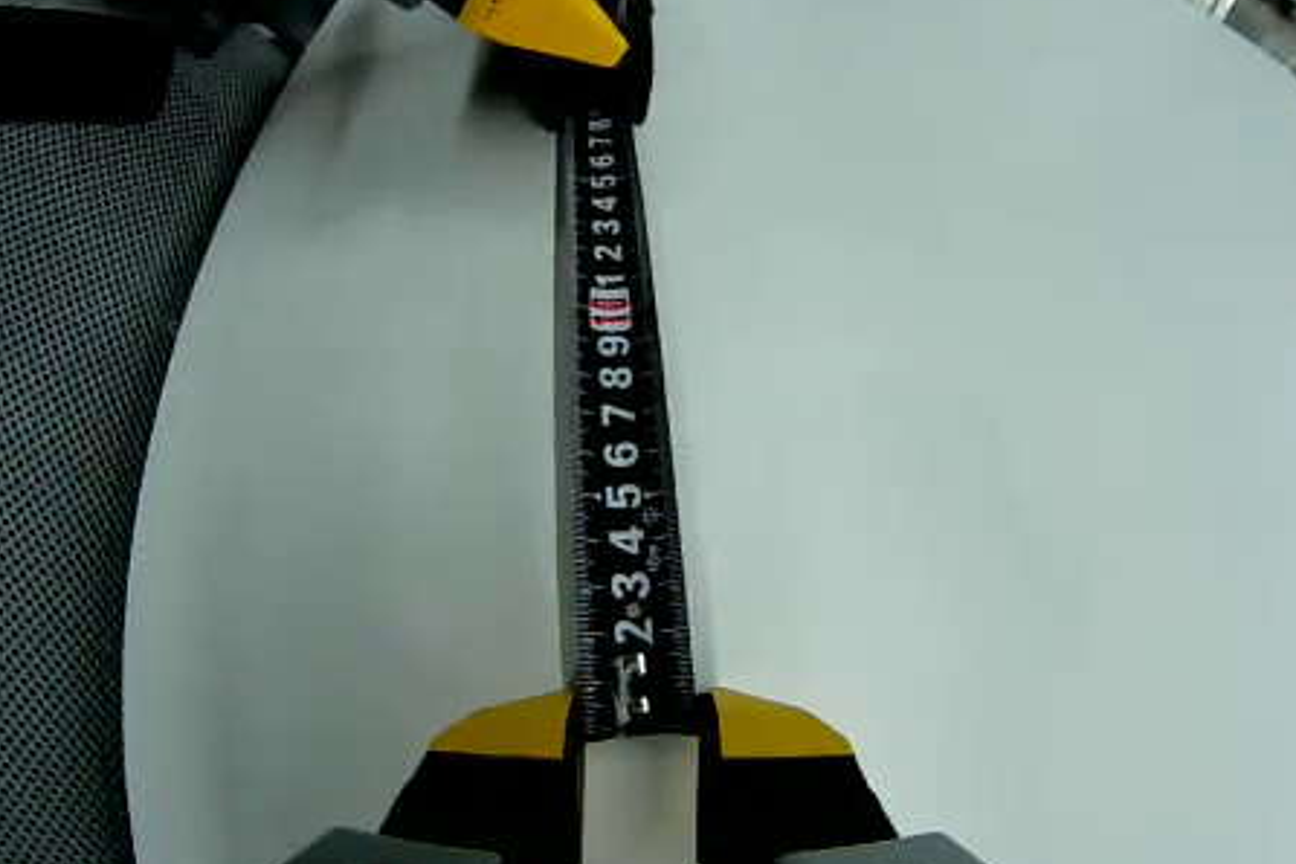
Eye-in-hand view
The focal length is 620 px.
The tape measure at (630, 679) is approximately 2 centimeters in width.
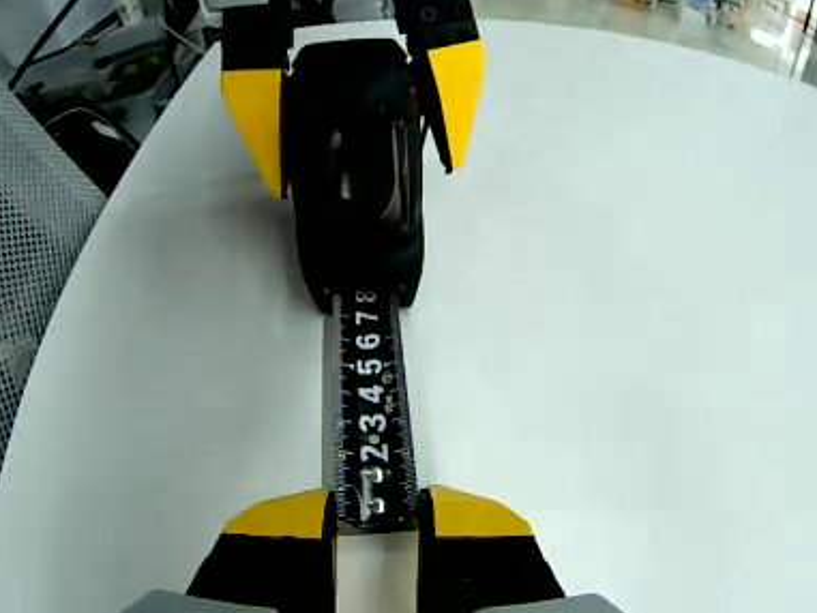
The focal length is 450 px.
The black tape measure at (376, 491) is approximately 2 centimeters in width.
